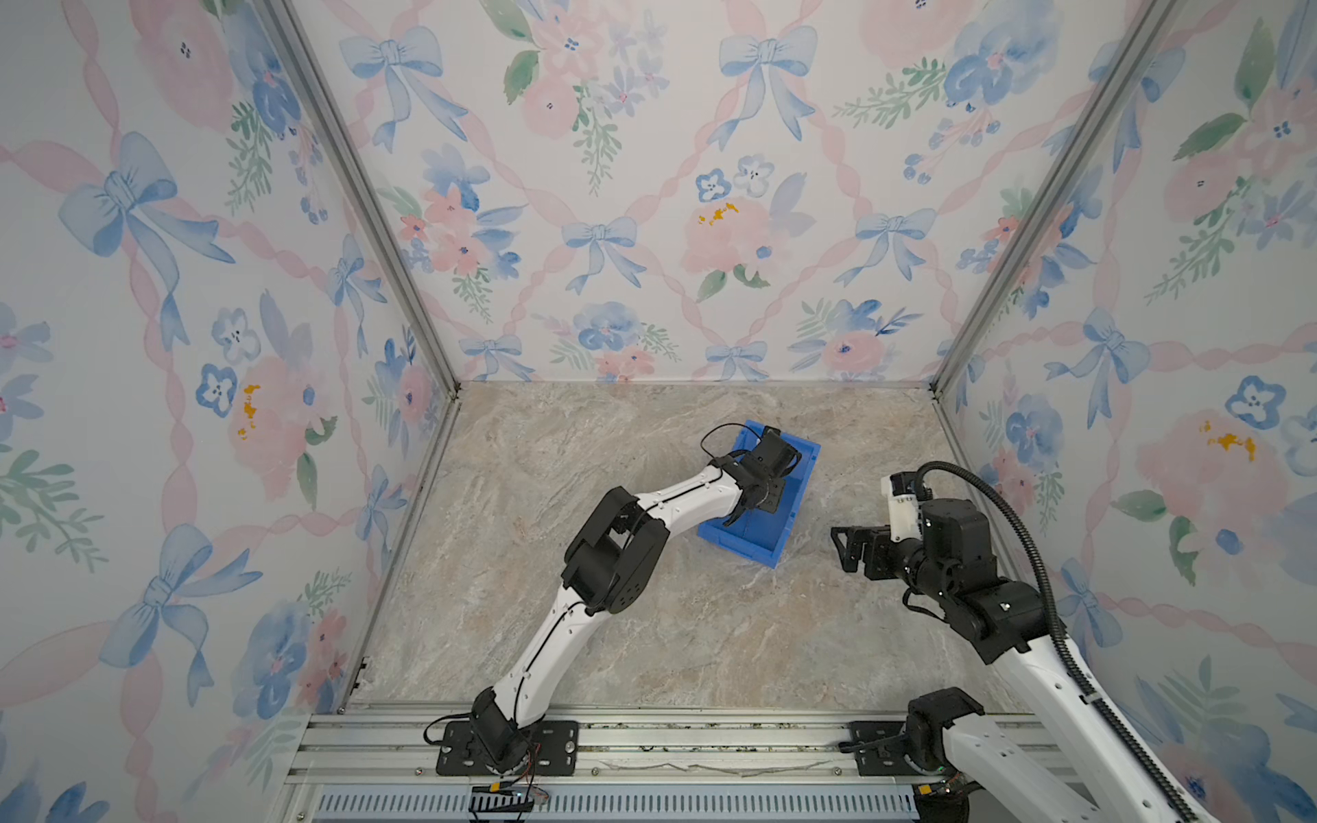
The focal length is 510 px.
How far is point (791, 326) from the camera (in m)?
1.131
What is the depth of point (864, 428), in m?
1.151
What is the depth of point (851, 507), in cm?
102.4
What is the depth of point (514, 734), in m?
0.637
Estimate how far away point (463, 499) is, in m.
1.032
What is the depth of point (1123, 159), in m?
0.769
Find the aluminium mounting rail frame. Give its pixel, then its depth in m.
(636, 764), 0.747 m
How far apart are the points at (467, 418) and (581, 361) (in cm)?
29.0
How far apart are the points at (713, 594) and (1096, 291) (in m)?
0.800
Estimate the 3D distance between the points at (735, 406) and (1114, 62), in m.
0.812
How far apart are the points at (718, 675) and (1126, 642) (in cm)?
61.5
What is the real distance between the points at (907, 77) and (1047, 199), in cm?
33.4
